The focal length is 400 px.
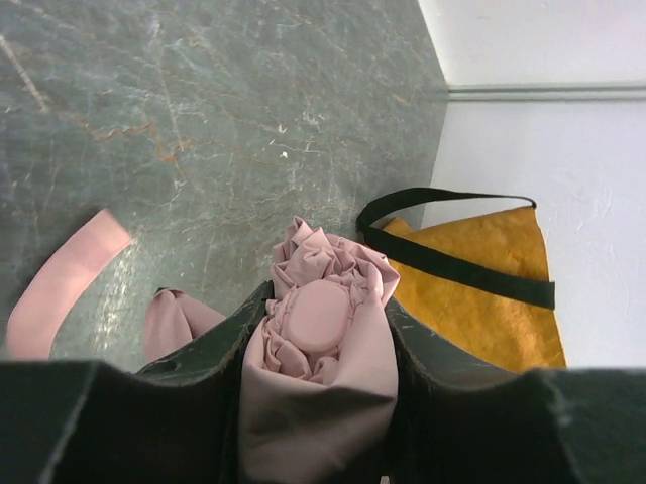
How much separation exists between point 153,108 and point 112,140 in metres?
0.037

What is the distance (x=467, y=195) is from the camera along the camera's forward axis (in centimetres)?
55.3

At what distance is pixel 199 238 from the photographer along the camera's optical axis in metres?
0.311

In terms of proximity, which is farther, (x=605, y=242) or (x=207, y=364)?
(x=605, y=242)

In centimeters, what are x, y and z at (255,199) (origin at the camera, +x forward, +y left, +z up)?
(36.1, 6.7, 4.0)

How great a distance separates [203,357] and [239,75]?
0.289 metres

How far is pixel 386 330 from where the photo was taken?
10.0cm

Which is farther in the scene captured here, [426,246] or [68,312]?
[426,246]

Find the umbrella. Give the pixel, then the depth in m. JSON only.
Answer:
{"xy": [318, 328], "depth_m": 0.102}

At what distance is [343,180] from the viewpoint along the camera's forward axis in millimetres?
502

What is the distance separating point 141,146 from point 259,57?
0.456 ft

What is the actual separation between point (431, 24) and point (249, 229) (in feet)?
1.795

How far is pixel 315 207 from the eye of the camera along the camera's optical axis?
45.3cm

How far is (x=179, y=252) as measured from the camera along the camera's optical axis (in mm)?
296

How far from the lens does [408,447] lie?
0.076 metres

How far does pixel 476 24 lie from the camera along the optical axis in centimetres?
67.8

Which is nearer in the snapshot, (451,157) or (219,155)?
(219,155)

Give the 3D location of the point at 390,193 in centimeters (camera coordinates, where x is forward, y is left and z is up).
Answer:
(64.6, -9.9, 8.2)
